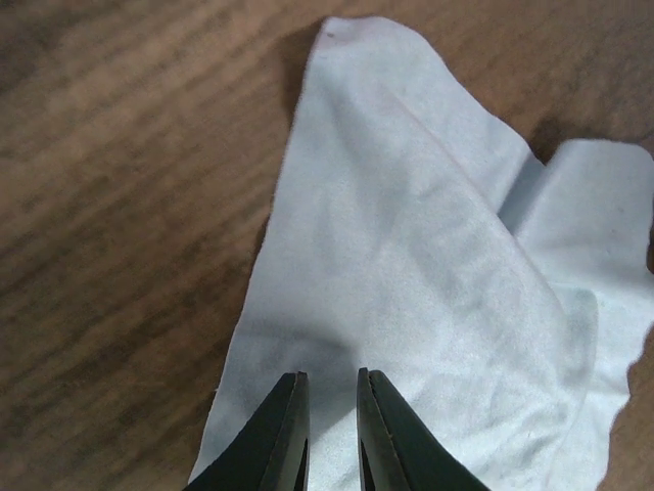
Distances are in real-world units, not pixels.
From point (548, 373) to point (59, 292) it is 12.3 centimetres.
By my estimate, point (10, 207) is 7.5 centimetres from the camera.
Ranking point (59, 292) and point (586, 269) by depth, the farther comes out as point (586, 269).
